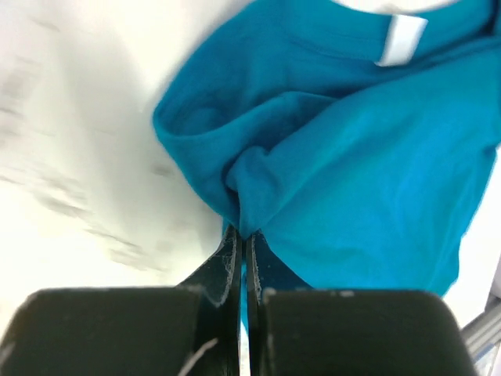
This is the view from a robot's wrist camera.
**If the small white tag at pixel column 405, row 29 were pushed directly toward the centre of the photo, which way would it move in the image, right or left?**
left

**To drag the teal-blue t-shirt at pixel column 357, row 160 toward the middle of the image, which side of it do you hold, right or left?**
left

